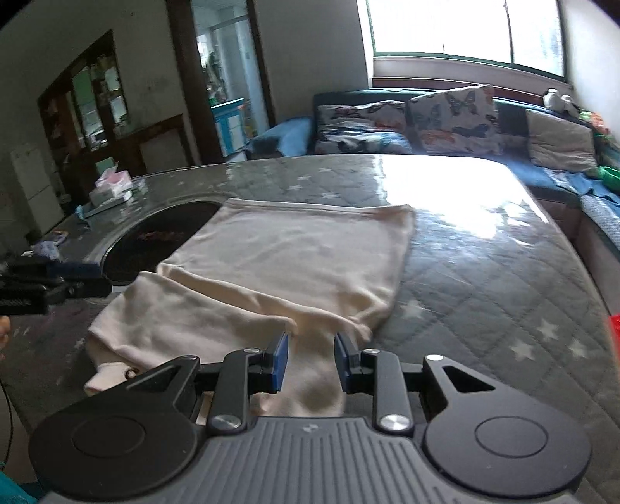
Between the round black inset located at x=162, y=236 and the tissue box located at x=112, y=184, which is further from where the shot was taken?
The tissue box.
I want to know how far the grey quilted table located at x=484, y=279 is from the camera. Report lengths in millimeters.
Roughly 249 mm.
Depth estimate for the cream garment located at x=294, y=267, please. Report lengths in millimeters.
Roughly 295 mm.
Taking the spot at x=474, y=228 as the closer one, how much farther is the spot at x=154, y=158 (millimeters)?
Roughly 2214 mm.
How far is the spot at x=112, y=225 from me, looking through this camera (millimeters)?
Roughly 521 mm.
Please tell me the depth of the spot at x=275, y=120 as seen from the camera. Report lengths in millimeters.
Roughly 2127 mm.
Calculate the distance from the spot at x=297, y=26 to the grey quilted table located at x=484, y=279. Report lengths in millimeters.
Roughly 2279 mm.
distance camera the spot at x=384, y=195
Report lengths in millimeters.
Roughly 414 mm.
